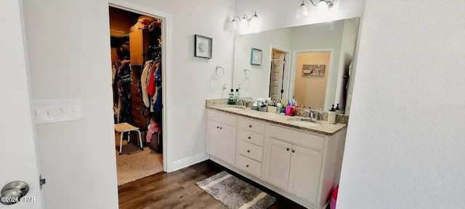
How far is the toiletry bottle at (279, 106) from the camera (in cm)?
255.9
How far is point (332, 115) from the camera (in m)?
2.086
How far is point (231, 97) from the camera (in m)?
3.113
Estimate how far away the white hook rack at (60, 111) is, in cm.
101.6
